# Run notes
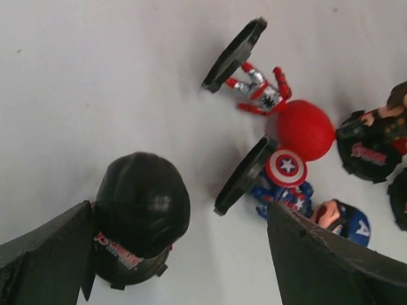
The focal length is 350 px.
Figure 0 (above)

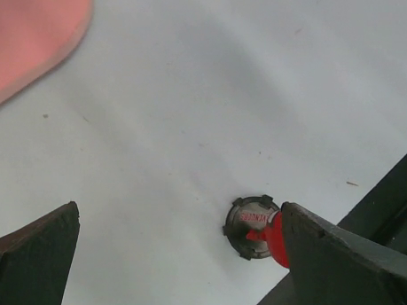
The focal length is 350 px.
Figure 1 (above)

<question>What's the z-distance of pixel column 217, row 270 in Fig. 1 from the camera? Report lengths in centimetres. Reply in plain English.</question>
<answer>Approximately 29.3 cm.</answer>
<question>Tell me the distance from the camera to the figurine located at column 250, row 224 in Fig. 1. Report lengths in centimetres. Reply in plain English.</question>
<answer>30.4 cm or so.</answer>
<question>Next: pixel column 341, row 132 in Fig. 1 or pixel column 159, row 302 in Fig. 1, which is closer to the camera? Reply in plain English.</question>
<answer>Closer: pixel column 159, row 302 in Fig. 1</answer>
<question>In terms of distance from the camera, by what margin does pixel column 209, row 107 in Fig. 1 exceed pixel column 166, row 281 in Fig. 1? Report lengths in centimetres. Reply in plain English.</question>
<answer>Around 5.1 cm, I think.</answer>
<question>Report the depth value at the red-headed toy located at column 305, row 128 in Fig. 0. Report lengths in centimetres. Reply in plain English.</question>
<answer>I'd say 23.3 cm.</answer>
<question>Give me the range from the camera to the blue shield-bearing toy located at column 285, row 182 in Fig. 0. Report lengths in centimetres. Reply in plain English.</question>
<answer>22.1 cm from the camera.</answer>
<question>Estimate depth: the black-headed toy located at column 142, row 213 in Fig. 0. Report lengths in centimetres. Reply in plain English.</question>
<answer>That's 13.1 cm.</answer>
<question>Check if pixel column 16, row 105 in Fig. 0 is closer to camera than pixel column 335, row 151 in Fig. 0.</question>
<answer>Yes.</answer>
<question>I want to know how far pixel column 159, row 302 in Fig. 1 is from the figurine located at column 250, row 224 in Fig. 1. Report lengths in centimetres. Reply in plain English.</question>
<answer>Around 10.1 cm.</answer>
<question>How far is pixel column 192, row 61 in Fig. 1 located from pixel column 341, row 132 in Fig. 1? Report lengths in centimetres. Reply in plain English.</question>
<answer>Estimated: 16.1 cm.</answer>
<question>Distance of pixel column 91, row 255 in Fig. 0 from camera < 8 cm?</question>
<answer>No.</answer>
